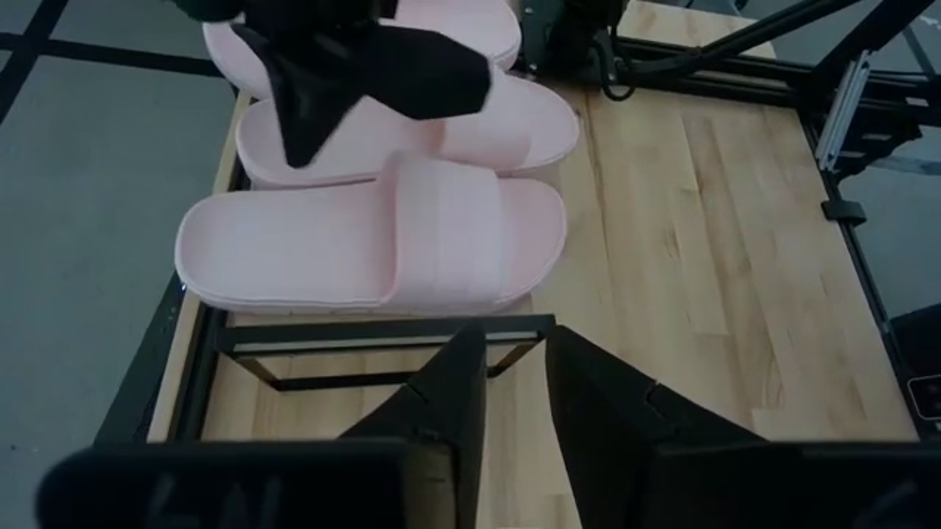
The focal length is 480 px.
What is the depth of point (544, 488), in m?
0.425
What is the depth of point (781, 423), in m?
0.490
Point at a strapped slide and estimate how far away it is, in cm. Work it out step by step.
Pixel: (435, 240)
Edge pixels: (180, 231), (564, 235)
Size in the image = √((564 - 180)² + (235 - 231)²) = 384 px
Real size ≈ 24.1 cm
Depth = focal length × real size / size in the image = 480 × 24.1 / 384 = 30.1 cm
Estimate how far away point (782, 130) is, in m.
0.681
